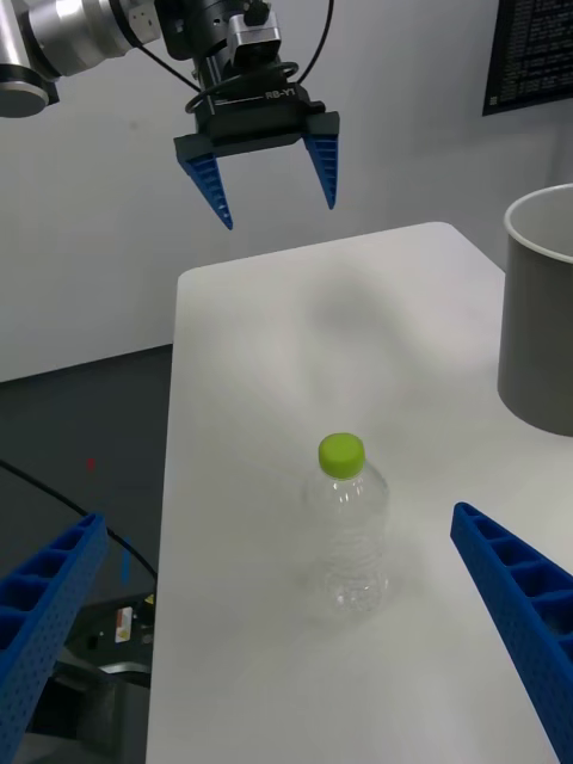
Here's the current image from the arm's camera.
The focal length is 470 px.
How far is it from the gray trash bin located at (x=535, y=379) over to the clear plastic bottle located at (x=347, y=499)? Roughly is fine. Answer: Approx. 33 centimetres
